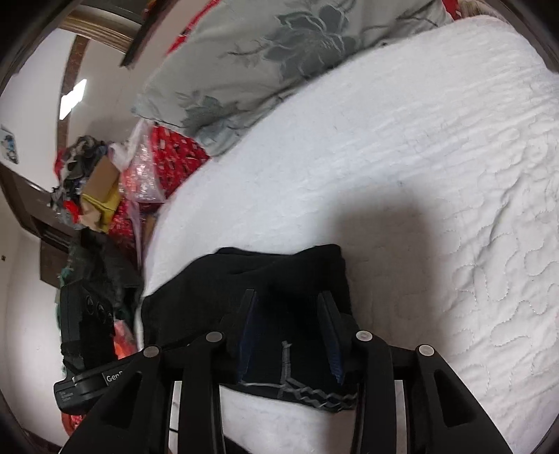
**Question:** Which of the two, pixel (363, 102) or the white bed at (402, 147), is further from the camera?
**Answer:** pixel (363, 102)

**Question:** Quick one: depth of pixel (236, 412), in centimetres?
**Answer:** 16.9 cm

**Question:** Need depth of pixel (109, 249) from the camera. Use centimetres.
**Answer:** 62.2 cm

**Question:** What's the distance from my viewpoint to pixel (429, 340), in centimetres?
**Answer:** 9.4 cm

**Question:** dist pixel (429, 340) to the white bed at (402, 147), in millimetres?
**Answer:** 144 mm

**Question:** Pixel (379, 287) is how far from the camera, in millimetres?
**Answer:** 128 mm

